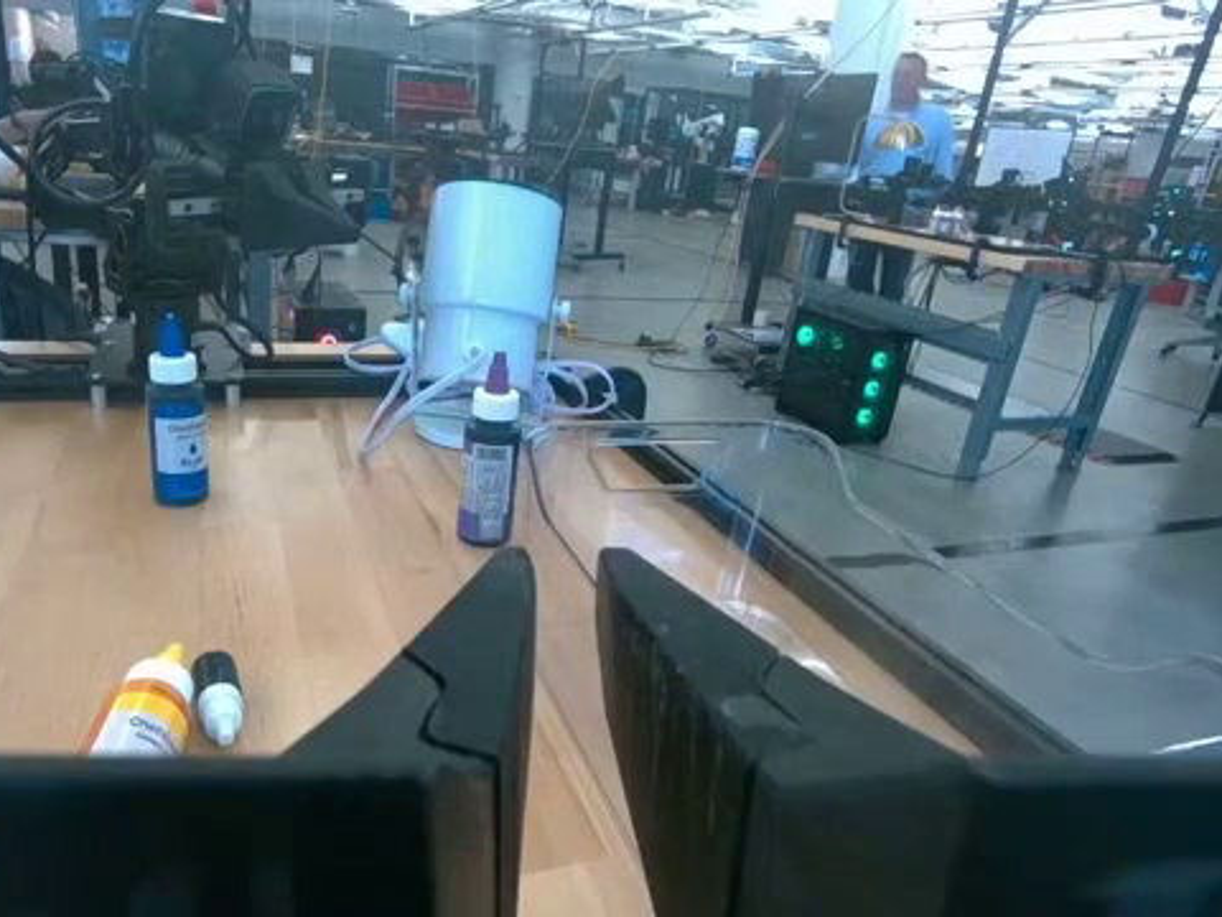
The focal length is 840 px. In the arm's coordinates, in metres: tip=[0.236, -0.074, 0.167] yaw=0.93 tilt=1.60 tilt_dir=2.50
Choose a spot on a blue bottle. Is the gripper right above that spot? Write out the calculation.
Blue bottle: at (174, 416)
Spot straight below the gripper: below the image
Offset right in the image ~ -0.195 m
Offset up in the image ~ 0.389 m
Image right, in the arm's axes = (cos(yaw), sin(yaw)) = (cos(0.93), sin(0.93)) = (0.598, 0.802)
Image up, in the arm's axes = (-sin(yaw), cos(yaw)) = (-0.802, 0.598)
Move = offset right * image right + offset up * image up = -0.195 * (0.598, 0.802) + 0.389 * (-0.802, 0.598) = (-0.429, 0.076) m
Goal = tip + move = (0.236, -0.074) + (-0.429, 0.076) = (-0.193, 0.002) m
Length of the move = sqrt((-0.429)**2 + 0.076**2) = 0.436 m
Lined up (within 0.02 m)? 0.436 >= 0.02, so no
